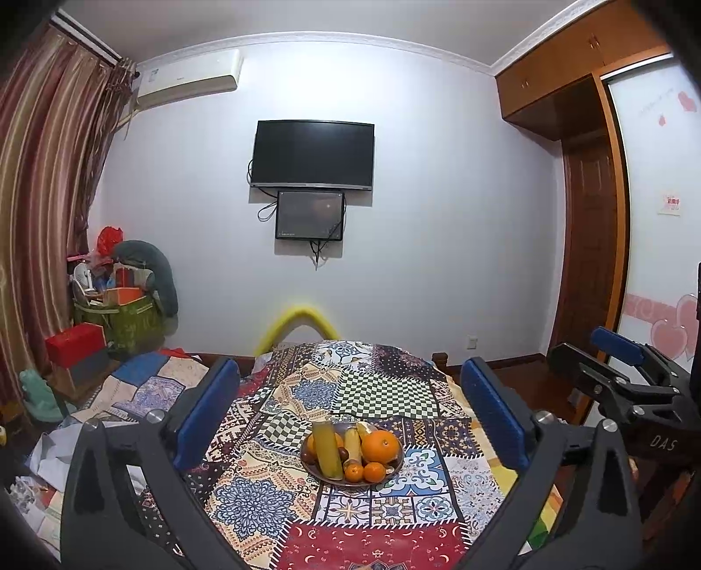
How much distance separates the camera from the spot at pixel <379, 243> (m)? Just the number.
1.6
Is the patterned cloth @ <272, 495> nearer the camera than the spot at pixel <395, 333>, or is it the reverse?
patterned cloth @ <272, 495>
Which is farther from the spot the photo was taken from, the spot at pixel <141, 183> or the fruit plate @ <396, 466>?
spot at pixel <141, 183>
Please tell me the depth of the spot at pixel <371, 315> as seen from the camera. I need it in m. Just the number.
1.7
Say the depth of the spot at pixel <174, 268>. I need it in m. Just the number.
1.5
